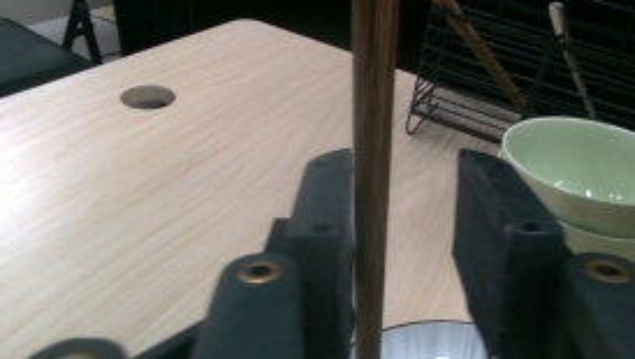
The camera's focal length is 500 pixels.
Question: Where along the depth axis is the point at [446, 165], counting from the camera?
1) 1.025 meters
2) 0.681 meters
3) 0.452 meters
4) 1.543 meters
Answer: 3

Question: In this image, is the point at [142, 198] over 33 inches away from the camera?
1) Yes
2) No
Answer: 2

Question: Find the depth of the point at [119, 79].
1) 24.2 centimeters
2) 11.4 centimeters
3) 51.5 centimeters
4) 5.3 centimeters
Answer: 3

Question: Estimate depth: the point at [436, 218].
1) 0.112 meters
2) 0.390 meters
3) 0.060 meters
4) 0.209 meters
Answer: 2

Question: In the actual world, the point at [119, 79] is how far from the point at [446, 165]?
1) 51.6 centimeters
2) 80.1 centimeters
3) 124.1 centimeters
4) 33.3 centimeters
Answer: 4

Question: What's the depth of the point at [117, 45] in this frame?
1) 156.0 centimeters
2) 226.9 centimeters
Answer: 1

